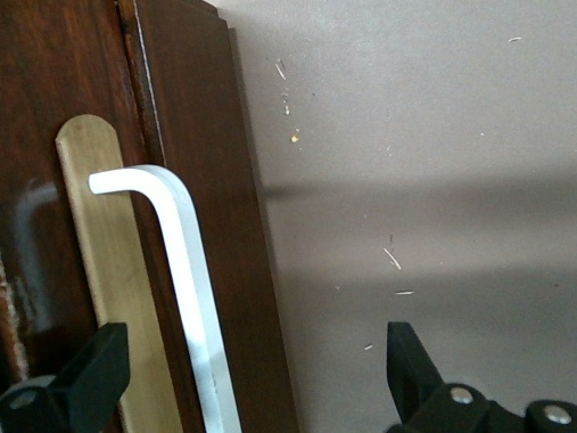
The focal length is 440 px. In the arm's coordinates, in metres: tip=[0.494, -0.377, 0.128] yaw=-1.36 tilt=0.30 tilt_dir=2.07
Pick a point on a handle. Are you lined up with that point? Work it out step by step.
Handle: pixel (186, 275)
Going straight down, the gripper lands at: (329, 224)
Gap right in the image ≈ -0.019 m
Gap up in the image ≈ 0.028 m, ignoring height (the point only appears below the landing spot because of the viewpoint)
Image right, in the arm's axes = (cos(yaw), sin(yaw)) = (cos(-1.36), sin(-1.36)) = (0.209, -0.978)
Image up, in the arm's axes = (-sin(yaw), cos(yaw)) = (0.978, 0.209)
Move = gap right * image right + gap up * image up = -0.019 * (0.209, -0.978) + 0.028 * (0.978, 0.209) = (0.023, 0.024) m
Goal = tip + move = (0.494, -0.377) + (0.023, 0.024) = (0.517, -0.353) m
Length of the move = sqrt(0.023^2 + 0.024^2) = 0.033 m
Lined up (within 0.02 m)? 0.033 >= 0.02, so no
